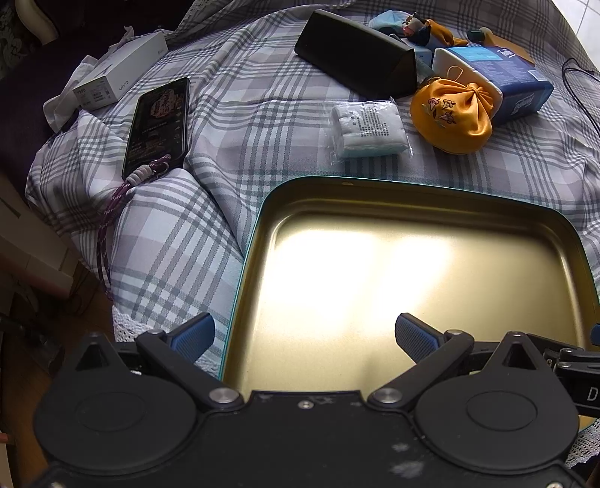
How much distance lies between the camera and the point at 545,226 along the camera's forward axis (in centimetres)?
21.0

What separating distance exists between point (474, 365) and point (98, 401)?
0.383ft

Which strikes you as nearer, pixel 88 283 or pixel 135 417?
pixel 135 417

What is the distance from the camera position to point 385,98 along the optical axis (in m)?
0.26

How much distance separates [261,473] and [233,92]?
0.36 metres

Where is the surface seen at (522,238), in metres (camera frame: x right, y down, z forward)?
(0.208, -0.008, 0.214)

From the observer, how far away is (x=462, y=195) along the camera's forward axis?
215 mm

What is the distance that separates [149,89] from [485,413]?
1.605ft

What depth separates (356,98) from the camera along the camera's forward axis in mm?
275

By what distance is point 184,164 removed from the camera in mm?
249

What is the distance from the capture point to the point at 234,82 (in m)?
0.31

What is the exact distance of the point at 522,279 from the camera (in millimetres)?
199

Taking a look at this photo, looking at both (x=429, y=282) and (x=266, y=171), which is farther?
(x=266, y=171)

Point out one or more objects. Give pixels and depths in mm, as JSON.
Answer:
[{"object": "white box", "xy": [120, 77], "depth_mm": 312}, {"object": "black triangular case", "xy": [356, 56], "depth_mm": 258}, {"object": "gold metal tray", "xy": [443, 203], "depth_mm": 224}, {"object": "blue tissue pack", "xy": [503, 86], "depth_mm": 203}, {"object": "orange satin pouch", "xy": [452, 116], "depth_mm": 203}, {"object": "phone", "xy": [158, 124], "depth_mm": 273}]

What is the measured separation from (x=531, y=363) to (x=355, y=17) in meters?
0.59

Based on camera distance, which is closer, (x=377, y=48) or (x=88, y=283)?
(x=377, y=48)

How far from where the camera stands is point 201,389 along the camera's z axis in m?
0.06

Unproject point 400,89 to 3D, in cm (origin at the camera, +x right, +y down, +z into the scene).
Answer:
(10.1, -17.2, 26.1)
